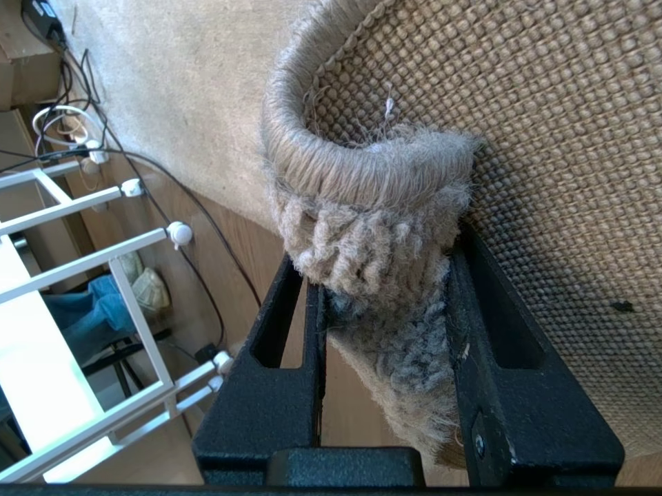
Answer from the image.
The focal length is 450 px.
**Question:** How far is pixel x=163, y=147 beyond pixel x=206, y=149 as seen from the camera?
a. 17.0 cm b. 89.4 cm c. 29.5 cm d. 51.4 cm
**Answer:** a. 17.0 cm

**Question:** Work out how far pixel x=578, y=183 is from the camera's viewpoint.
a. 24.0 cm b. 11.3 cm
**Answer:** b. 11.3 cm

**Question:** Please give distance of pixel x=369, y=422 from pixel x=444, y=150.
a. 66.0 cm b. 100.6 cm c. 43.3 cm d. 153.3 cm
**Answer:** a. 66.0 cm

